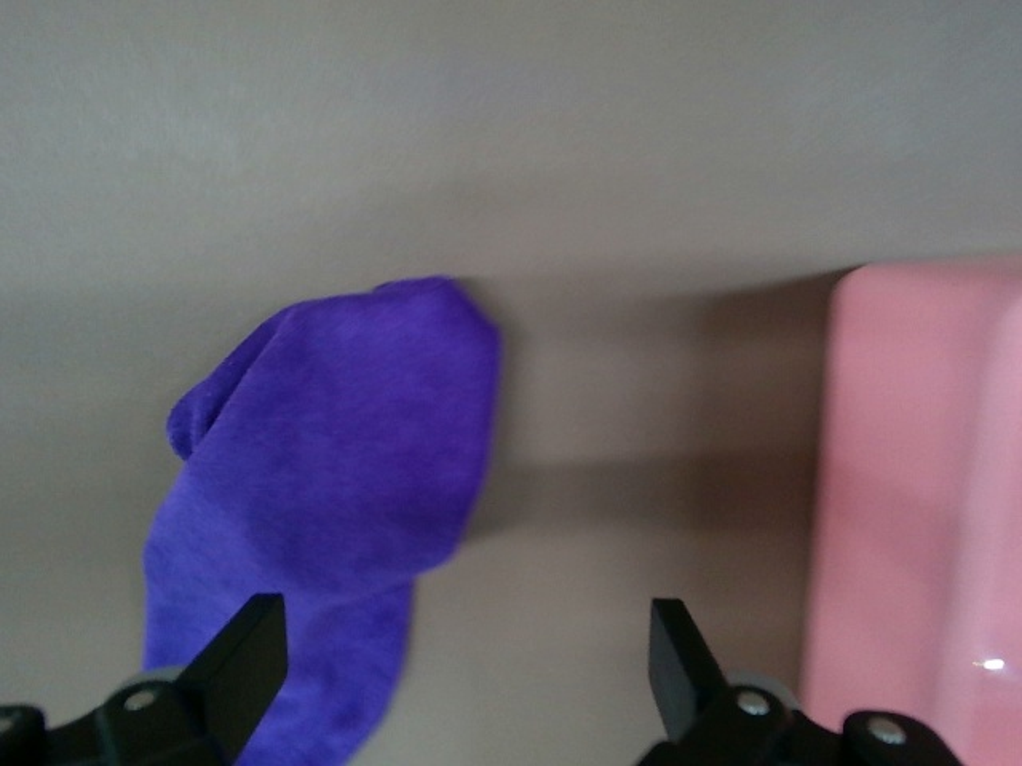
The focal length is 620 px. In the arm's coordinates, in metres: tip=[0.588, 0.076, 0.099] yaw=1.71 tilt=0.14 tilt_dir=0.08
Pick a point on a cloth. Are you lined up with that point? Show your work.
Cloth: pixel (331, 446)
Where the gripper would land: (485, 495)
Offset right in the image ~ -0.057 m
Offset up in the image ~ 0.021 m
Image right, in the arm's axes = (cos(yaw), sin(yaw)) = (cos(1.71), sin(1.71)) = (-0.139, 0.990)
Image up, in the arm's axes = (-sin(yaw), cos(yaw)) = (-0.990, -0.139)
Move = offset right * image right + offset up * image up = -0.057 * (-0.139, 0.990) + 0.021 * (-0.990, -0.139) = (-0.013, -0.059) m
New position = tip + move = (0.588, 0.076) + (-0.013, -0.059) = (0.575, 0.017) m
Distance to move = sqrt((-0.013)**2 + (-0.059)**2) = 0.060 m
Lined up (within 0.02 m)? 0.060 >= 0.02, so no
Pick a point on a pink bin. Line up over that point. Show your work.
Pink bin: pixel (914, 629)
Where the gripper would land: (485, 495)
Offset right in the image ~ 0.141 m
Offset up in the image ~ -0.031 m
Image right, in the arm's axes = (cos(yaw), sin(yaw)) = (cos(1.71), sin(1.71)) = (-0.139, 0.990)
Image up, in the arm's axes = (-sin(yaw), cos(yaw)) = (-0.990, -0.139)
Move = offset right * image right + offset up * image up = 0.141 * (-0.139, 0.990) + (-0.031) * (-0.990, -0.139) = (0.011, 0.144) m
New position = tip + move = (0.588, 0.076) + (0.011, 0.144) = (0.599, 0.220) m
Distance to move = sqrt(0.011**2 + 0.144**2) = 0.144 m
Already lined up (within 0.02 m)? 0.144 >= 0.02, so no
